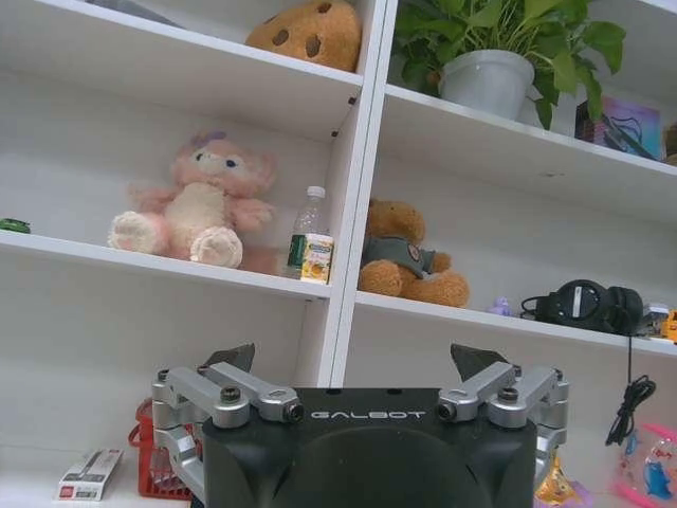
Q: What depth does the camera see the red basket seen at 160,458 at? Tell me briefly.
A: Approximately 0.600 m.
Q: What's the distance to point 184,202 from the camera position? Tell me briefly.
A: 0.699 m.
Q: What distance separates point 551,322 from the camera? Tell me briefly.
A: About 0.811 m from the camera.
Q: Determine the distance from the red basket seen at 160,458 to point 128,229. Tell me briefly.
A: My estimate is 0.338 m.
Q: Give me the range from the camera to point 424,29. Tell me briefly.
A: 0.761 m.
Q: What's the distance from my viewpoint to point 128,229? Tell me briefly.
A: Approximately 0.595 m.
